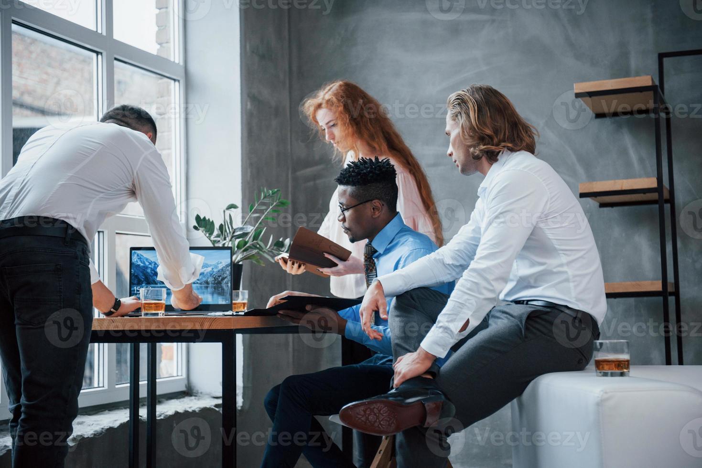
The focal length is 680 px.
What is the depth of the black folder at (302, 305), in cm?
192.2
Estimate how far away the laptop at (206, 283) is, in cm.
247.9
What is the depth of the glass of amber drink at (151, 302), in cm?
214.8
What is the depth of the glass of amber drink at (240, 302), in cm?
244.7
